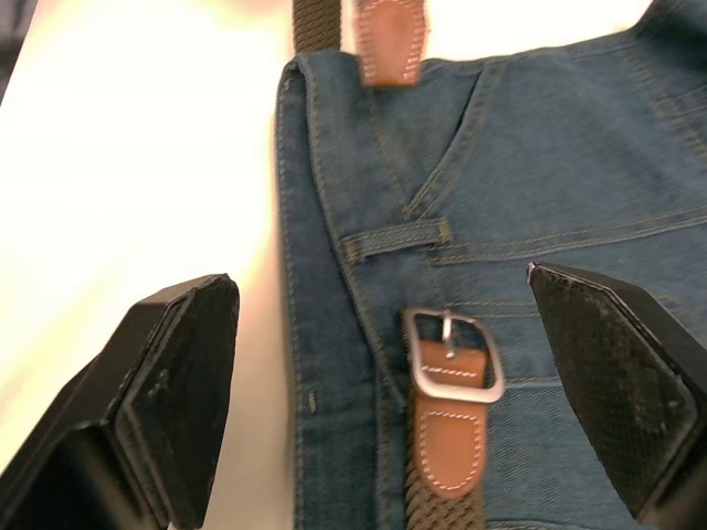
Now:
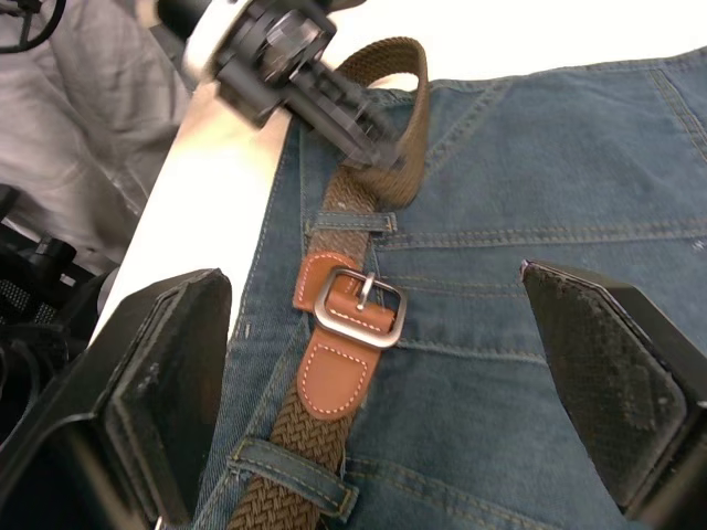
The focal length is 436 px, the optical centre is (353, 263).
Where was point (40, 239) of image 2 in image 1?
out of view
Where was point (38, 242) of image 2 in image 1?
out of view
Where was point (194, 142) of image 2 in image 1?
[65, 20]
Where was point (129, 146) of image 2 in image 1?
out of view
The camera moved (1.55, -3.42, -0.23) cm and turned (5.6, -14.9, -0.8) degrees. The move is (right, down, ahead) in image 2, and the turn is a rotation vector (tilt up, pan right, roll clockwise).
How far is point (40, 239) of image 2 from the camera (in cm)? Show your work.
Same point in image 1: out of view, so can't triangulate
Depth by eye ~ 59.9 cm
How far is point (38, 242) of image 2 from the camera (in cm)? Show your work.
Same point in image 1: out of view, so can't triangulate
Depth by eye ~ 59.0 cm
